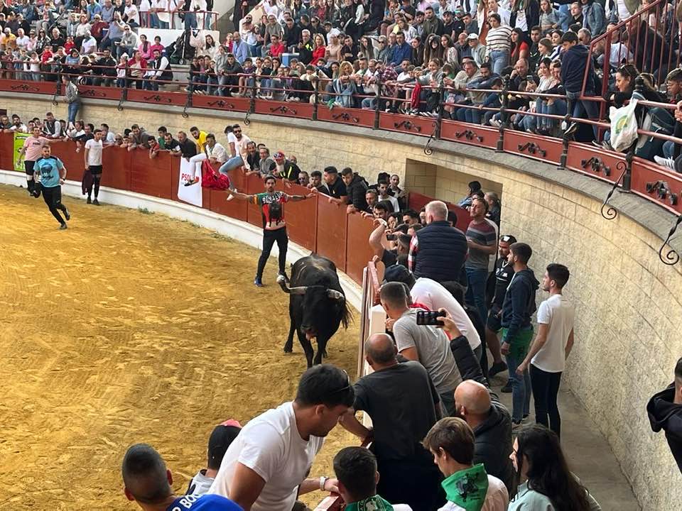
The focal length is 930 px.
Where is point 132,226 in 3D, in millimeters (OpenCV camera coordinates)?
(-4420, -610, 19688)

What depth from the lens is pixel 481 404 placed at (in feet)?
15.4

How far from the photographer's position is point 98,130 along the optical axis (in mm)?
22344

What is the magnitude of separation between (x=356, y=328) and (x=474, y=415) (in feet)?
26.7

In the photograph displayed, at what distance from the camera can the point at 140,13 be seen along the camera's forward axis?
30984 millimetres

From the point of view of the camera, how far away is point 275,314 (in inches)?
531

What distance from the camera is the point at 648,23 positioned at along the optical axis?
10570 mm

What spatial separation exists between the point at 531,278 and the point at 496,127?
6.05m

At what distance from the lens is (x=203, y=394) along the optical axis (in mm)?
10102

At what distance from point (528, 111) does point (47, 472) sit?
7.74 m

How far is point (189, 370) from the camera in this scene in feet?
35.7

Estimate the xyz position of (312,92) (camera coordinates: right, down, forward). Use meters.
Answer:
(-0.61, -3.44, 19.61)

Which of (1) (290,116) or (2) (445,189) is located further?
(1) (290,116)

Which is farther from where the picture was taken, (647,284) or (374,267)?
(374,267)

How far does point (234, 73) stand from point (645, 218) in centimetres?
1648

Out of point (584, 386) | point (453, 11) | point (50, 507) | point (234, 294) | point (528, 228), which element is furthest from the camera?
point (453, 11)

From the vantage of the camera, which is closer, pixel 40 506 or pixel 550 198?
pixel 40 506

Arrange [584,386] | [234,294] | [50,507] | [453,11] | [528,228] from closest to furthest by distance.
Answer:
[50,507] < [584,386] < [528,228] < [234,294] < [453,11]

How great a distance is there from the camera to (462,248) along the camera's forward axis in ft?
27.8

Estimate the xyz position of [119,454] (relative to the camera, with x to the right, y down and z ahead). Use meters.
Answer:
(-2.01, 1.81, 8.45)

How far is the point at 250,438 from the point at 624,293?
17.5 feet

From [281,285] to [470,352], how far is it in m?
5.23

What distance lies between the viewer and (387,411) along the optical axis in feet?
16.9
